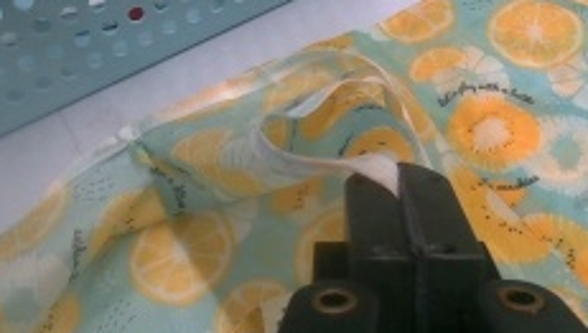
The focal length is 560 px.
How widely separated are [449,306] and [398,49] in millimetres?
250

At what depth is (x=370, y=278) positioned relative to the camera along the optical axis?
0.080m

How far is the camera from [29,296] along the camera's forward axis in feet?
0.718

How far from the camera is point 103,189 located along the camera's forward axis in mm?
236

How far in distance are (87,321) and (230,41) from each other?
0.589 feet

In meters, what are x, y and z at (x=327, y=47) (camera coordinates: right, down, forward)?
(0.019, -0.067, 0.311)

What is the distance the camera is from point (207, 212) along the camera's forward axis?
10.33 inches

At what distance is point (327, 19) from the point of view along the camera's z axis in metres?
0.340

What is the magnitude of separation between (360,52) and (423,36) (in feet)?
0.125

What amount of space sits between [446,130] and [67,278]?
0.185 m

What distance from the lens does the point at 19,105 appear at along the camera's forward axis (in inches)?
12.09

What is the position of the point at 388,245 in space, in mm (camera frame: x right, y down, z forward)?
(15, 12, 84)

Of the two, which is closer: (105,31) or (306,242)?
(306,242)

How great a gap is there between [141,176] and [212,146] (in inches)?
1.68

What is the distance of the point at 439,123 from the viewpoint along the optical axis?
0.277 m

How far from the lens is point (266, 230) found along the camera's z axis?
0.253 metres

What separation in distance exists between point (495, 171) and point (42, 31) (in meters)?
0.230

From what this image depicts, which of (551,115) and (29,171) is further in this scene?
(29,171)

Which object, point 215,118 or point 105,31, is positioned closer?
point 215,118

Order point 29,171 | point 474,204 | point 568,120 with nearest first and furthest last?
1. point 474,204
2. point 568,120
3. point 29,171

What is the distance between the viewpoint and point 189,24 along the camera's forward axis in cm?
32.6

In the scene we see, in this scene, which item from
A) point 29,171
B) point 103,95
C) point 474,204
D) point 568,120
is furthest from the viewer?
point 103,95

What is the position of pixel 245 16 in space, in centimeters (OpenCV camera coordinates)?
(-2.8, -9.1, 34.3)
